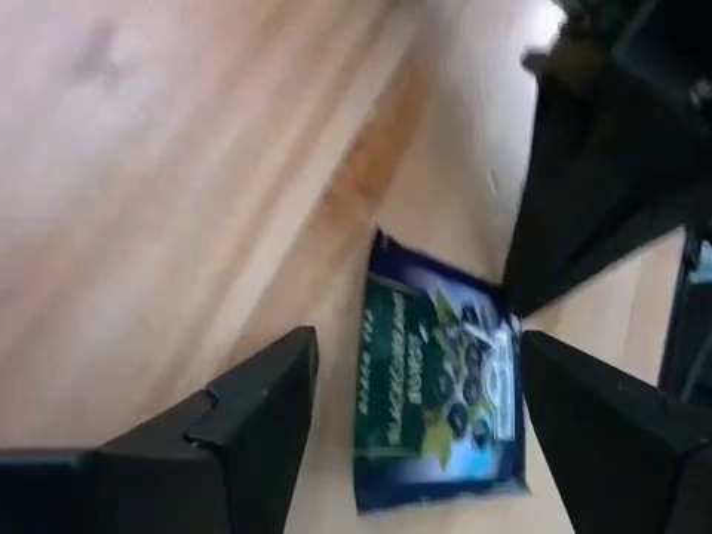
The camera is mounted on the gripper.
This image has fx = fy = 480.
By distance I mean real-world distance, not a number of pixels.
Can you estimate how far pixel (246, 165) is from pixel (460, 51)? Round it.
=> 3in
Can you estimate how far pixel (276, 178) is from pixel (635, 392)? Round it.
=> 3in
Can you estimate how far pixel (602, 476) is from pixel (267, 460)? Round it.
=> 2in
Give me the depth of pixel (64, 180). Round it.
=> 3in
